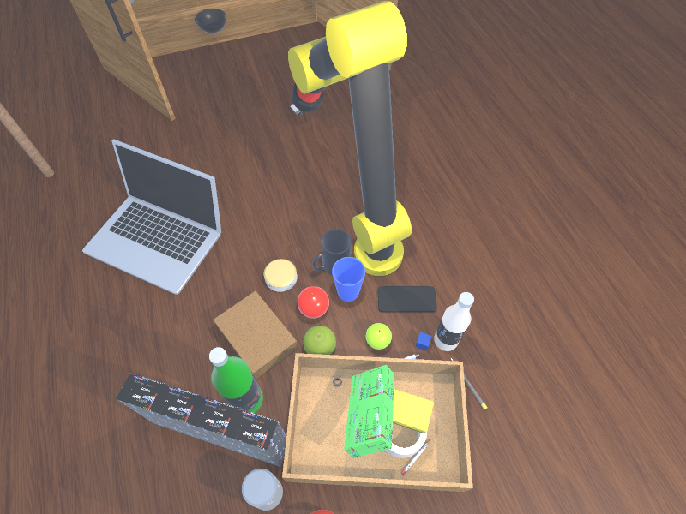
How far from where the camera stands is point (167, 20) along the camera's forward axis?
5.968 ft

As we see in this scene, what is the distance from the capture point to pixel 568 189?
1434 mm

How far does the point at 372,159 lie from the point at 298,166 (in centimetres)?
51.8

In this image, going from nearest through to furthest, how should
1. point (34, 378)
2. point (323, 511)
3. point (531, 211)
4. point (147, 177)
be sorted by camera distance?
point (323, 511)
point (34, 378)
point (147, 177)
point (531, 211)

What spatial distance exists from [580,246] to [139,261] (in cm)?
121.0

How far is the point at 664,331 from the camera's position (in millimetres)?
1200

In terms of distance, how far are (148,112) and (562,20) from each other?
62.84 inches

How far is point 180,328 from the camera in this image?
1203 mm

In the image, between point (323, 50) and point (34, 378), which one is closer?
point (323, 50)

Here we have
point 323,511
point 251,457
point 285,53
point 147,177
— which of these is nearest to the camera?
point 323,511

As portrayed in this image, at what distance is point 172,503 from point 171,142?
1048mm

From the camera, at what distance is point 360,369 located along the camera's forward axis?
1.143 m

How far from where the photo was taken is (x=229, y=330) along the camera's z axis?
1.150 meters

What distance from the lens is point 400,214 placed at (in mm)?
1158

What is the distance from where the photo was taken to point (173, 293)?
4.095ft

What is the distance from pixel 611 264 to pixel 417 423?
726 mm

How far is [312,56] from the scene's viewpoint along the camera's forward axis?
103.5 cm

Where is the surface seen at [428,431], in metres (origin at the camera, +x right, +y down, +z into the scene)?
(0.191, 0.391, 1.072)

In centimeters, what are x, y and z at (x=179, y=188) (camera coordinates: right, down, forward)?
(-43.7, -18.2, 128.0)

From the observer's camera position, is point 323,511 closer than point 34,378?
Yes

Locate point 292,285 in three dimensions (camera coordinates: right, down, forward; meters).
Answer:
(-0.132, 0.075, 1.255)

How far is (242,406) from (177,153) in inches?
34.02
